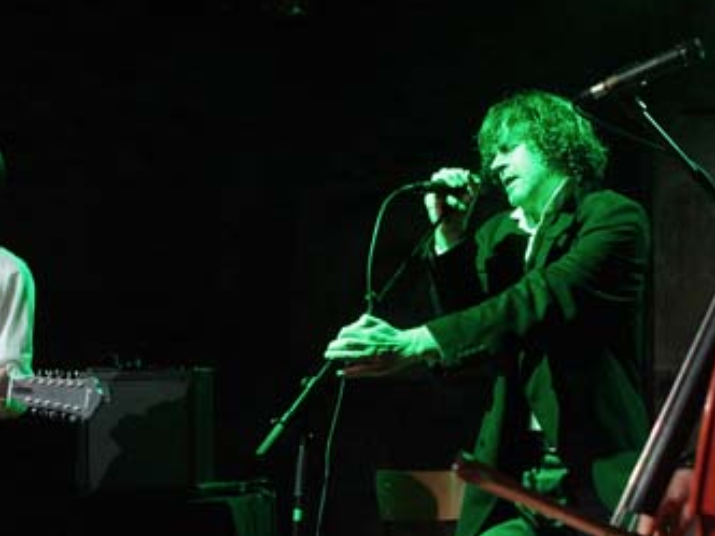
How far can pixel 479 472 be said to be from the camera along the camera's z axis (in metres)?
1.67

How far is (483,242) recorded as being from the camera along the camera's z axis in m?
3.66

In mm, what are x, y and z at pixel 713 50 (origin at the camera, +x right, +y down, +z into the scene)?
(1769, -1079, 5633)

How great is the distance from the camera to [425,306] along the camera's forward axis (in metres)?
6.87

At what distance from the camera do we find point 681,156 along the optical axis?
3.04 metres

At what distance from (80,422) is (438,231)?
2.05 meters

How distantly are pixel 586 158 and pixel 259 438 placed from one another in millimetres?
3955

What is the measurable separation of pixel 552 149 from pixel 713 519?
80.6 inches

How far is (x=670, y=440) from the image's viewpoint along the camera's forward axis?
1.80 m

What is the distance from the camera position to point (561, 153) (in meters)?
3.51

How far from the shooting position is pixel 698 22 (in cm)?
569

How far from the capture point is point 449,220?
11.6ft

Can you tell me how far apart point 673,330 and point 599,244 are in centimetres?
267

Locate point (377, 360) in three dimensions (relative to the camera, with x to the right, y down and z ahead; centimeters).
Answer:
(5, 24, 297)

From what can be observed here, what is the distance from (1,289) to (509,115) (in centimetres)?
190

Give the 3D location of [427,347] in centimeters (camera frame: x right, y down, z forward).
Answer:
(18, 21, 298)

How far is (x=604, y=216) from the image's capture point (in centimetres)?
327
